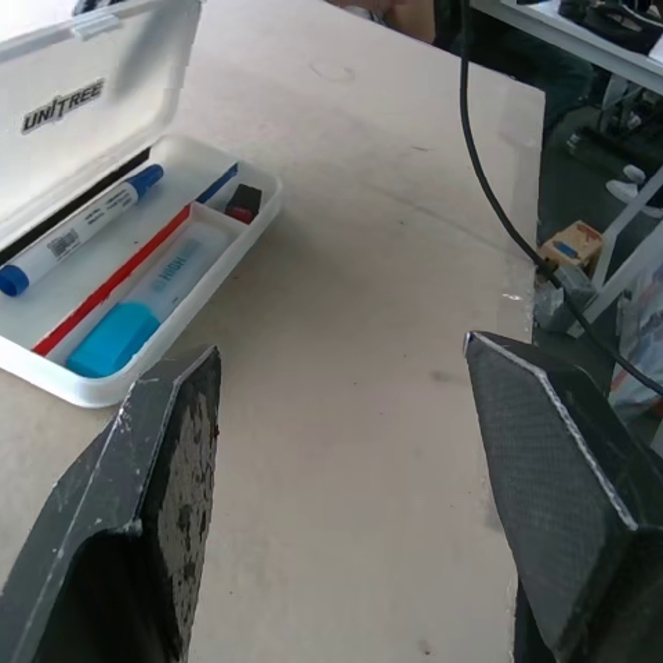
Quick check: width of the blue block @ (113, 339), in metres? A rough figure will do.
Approximately 0.02 m.
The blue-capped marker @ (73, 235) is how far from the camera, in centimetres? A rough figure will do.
Depth: 26 cm.
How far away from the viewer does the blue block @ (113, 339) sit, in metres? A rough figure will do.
About 0.23 m from the camera.
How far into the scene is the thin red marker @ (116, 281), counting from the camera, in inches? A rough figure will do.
Maybe 10 in.
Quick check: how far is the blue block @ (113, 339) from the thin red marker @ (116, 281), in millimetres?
Close to 37 mm.
